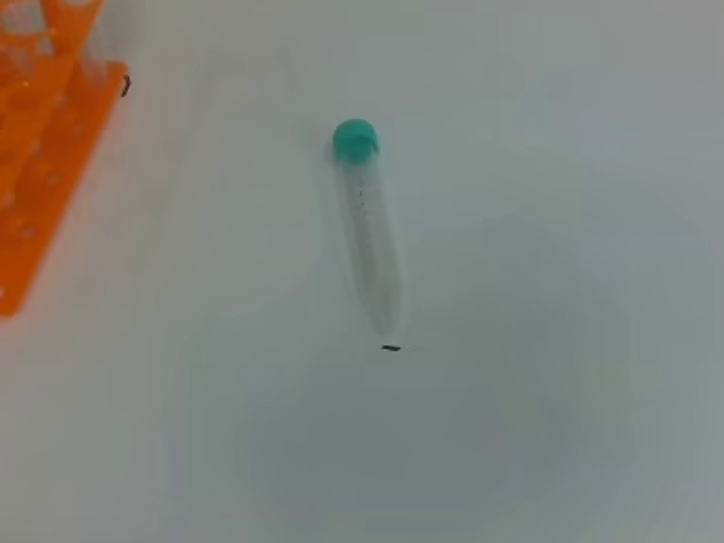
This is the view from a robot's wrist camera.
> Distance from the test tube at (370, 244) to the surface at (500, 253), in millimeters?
60mm
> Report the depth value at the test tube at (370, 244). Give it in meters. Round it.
0.51m
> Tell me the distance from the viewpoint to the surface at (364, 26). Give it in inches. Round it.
25in
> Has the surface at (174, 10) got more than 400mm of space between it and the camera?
yes
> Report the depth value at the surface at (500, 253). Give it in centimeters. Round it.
50cm
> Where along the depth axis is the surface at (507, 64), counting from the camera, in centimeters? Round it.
60cm
